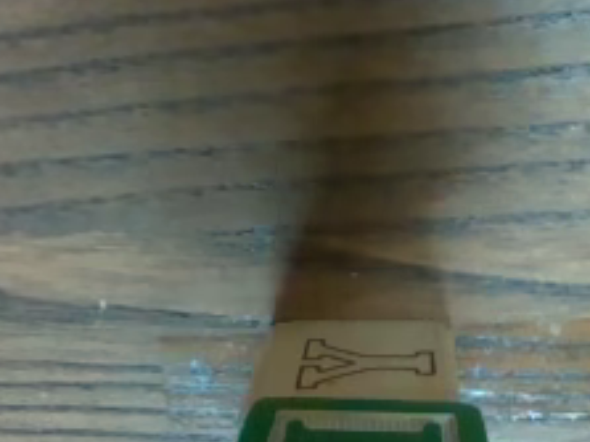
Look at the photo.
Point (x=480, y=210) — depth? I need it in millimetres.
133 millimetres

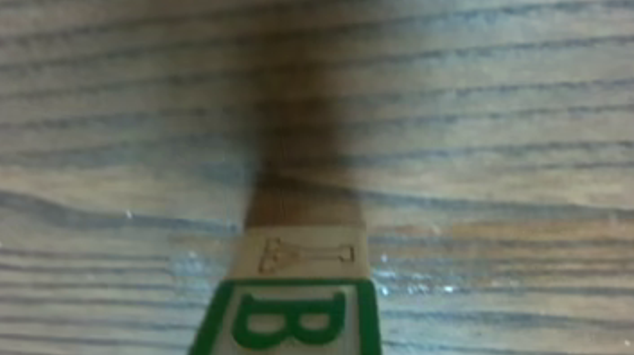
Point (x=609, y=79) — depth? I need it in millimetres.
128 millimetres

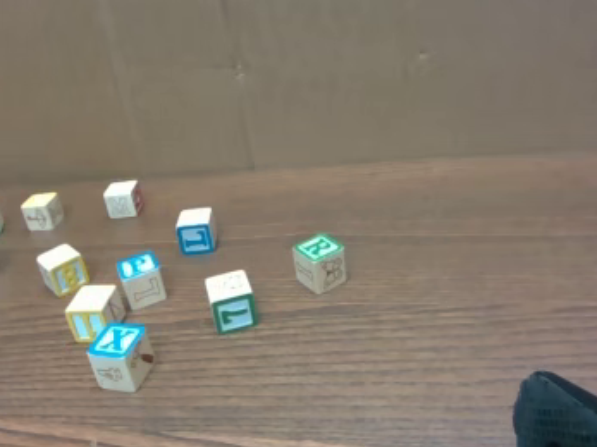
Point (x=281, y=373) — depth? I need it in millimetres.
357 millimetres

